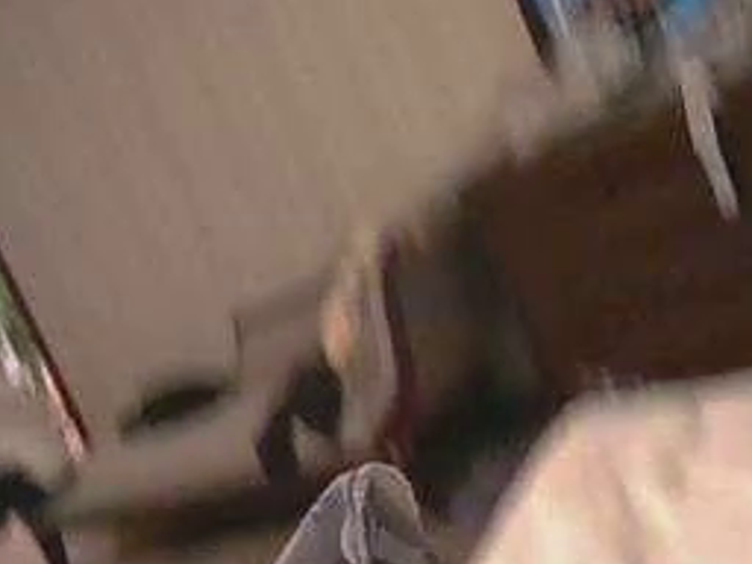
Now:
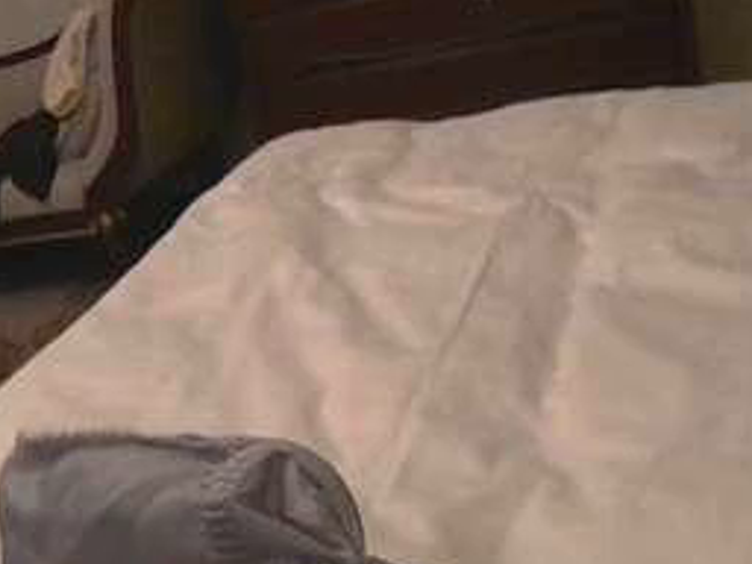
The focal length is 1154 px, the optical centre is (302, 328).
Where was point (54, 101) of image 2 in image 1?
[334, 351]
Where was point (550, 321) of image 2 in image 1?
out of view
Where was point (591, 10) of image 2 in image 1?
out of view
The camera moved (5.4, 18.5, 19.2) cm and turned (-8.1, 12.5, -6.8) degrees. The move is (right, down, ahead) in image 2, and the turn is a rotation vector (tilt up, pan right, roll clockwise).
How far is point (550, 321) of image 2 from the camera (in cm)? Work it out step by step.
Match in image 1: out of view, so can't triangulate
Depth by eye ≈ 87.3 cm
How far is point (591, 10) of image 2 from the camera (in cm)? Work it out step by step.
Match in image 1: out of view, so can't triangulate
Depth by eye ≈ 282.2 cm
